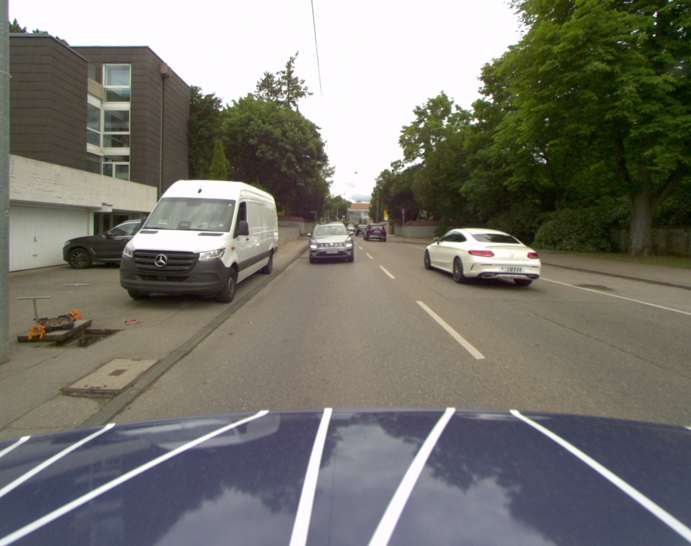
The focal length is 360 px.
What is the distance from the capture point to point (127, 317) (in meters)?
6.38

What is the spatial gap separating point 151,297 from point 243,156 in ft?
107

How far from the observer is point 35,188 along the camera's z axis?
10557 millimetres

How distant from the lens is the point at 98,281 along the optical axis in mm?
10023

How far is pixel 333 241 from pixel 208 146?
1565 cm

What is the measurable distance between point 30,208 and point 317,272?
376 inches

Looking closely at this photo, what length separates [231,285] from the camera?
7.23m

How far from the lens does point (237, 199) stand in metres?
7.72

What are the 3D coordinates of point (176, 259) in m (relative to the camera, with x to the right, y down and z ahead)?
(-2.92, -0.24, 6.09)

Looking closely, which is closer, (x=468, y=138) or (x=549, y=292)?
(x=549, y=292)

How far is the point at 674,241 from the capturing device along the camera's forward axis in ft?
54.0

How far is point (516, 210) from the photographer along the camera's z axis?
26.2 m

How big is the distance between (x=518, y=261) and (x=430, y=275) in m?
4.25

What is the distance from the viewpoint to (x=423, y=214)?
171 ft

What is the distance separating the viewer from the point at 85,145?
15372mm

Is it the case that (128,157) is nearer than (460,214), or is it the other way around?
(128,157)

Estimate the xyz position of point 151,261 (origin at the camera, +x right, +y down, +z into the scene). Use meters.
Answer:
(-3.36, -0.21, 6.13)

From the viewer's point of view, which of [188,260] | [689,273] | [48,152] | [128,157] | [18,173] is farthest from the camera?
[128,157]

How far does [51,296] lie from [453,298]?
898 centimetres

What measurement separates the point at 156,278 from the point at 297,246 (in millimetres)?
18456

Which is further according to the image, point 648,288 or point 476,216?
point 476,216

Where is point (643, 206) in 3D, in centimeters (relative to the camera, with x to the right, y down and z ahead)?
(1251, -288, 1570)

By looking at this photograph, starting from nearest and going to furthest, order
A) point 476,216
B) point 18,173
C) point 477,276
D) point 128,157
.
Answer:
point 477,276
point 18,173
point 128,157
point 476,216
